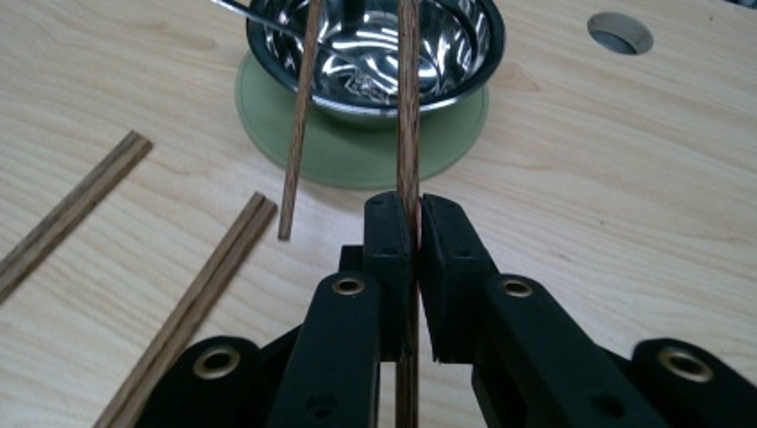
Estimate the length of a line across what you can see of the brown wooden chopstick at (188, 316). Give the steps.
True size: about 1.3 cm
Edges: (176, 308), (199, 324)
Size in the image = sqrt((199 - 176)^2 + (324 - 308)^2) = 28 px
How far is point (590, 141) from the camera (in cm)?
24.2
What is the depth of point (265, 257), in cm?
19.5
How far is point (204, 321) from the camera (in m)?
0.178
